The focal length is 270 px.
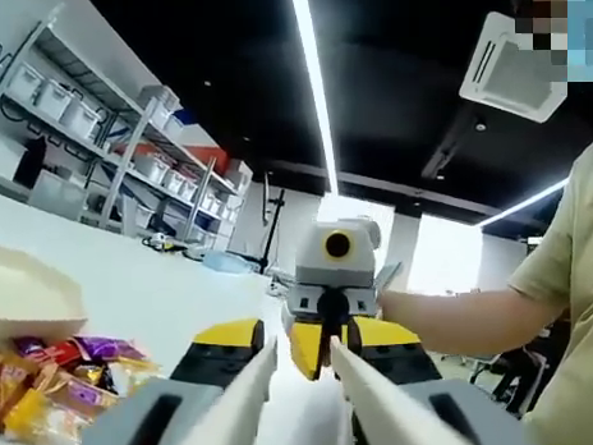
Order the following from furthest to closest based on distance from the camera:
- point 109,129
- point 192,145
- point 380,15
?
point 192,145, point 109,129, point 380,15

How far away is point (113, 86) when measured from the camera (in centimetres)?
174.7

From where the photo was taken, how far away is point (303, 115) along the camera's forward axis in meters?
3.289

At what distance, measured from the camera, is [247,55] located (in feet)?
7.760

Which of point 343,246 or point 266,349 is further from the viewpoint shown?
point 343,246

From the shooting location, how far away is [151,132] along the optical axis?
258.5 cm

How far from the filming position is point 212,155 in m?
4.247

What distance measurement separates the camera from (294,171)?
5.426 meters

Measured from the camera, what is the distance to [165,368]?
0.236 metres

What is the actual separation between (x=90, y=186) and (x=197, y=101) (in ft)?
6.535

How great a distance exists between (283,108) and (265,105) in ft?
0.814

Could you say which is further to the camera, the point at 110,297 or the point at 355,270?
the point at 110,297

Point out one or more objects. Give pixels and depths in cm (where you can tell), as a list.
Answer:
- pale paper container [9, 290]
- desk [169, 290]: 58.4 cm

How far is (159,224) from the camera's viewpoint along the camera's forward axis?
3335mm

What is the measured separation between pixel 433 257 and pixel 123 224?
212.61 inches

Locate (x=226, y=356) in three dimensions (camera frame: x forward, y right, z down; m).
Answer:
(0.079, -0.023, 0.044)

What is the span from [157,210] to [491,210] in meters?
5.553

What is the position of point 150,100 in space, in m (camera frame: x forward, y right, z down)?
(2.326, -1.557, -1.249)
